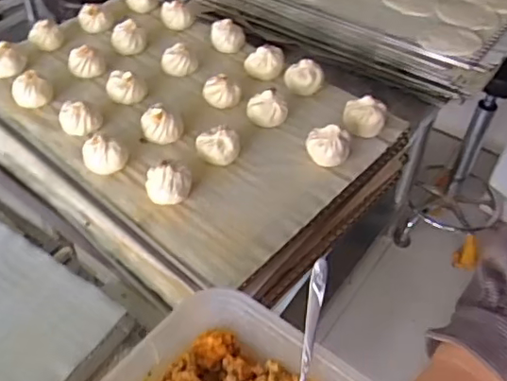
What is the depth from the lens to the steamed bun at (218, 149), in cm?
75.0
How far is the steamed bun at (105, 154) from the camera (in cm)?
74.5
